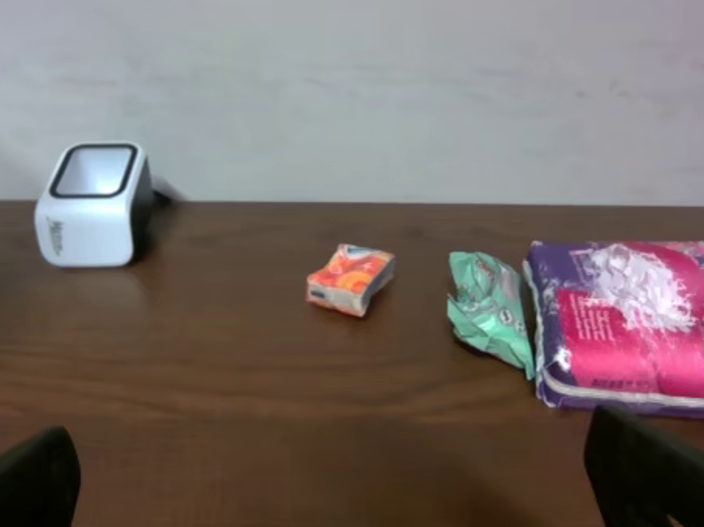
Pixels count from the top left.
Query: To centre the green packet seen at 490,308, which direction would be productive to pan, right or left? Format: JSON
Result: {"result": "right"}
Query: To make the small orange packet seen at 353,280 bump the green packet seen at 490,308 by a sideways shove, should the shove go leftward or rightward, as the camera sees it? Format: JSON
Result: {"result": "rightward"}
